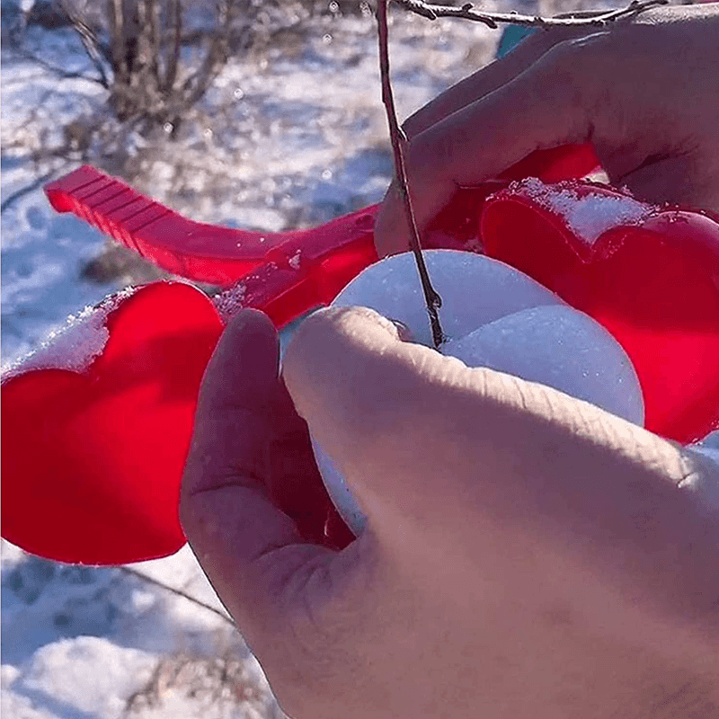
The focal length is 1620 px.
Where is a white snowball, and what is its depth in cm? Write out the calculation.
Location: (493, 336)
Endpoints: (334, 304), (623, 350)
Apparent span = √((623 - 334)² + (350 - 304)²) = 293 px
Actual span ≈ 7.0 cm
Distance from the camera = focal length · actual span / apparent span = 1620 · 7.0 / 293 = 38.7 cm
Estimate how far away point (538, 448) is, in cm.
32.0
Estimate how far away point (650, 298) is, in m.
0.41
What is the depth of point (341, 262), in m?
0.50
